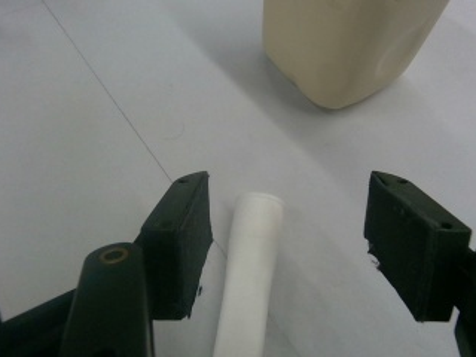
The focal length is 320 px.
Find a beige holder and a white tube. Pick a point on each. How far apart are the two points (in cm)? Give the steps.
Beige holder: at (342, 43), depth: about 15.5 cm
White tube: at (255, 234), depth: about 14.4 cm
Gap in the image plane: about 9.9 cm
Depth gap = 15.5 - 14.4 = 1.1 cm
Straight-line distance = sqrt(gap in the image plane^2 + depth gap^2) = sqrt(9.9^2 + 1.1^2) = 10.0 cm
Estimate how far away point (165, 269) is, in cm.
6.9
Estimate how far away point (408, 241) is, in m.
0.075
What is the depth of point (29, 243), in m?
0.160
